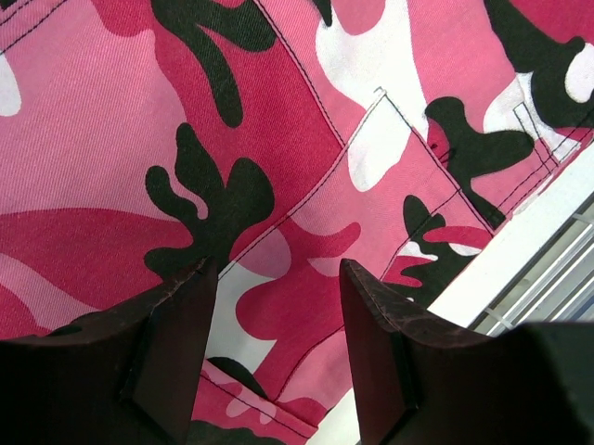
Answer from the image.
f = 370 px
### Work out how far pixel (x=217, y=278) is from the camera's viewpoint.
164 mm

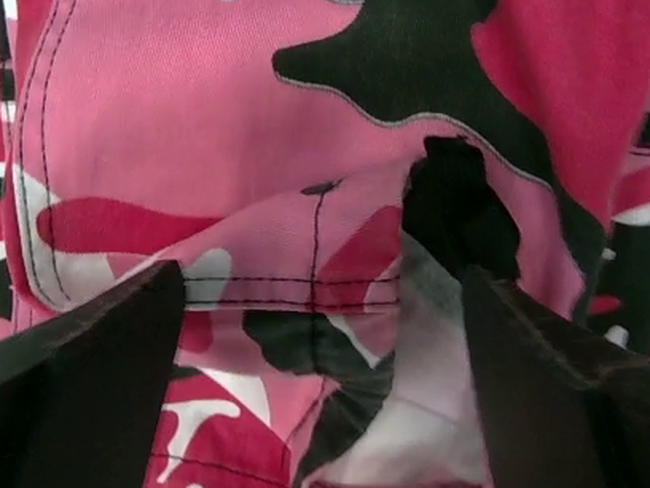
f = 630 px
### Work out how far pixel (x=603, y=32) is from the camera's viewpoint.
137 mm

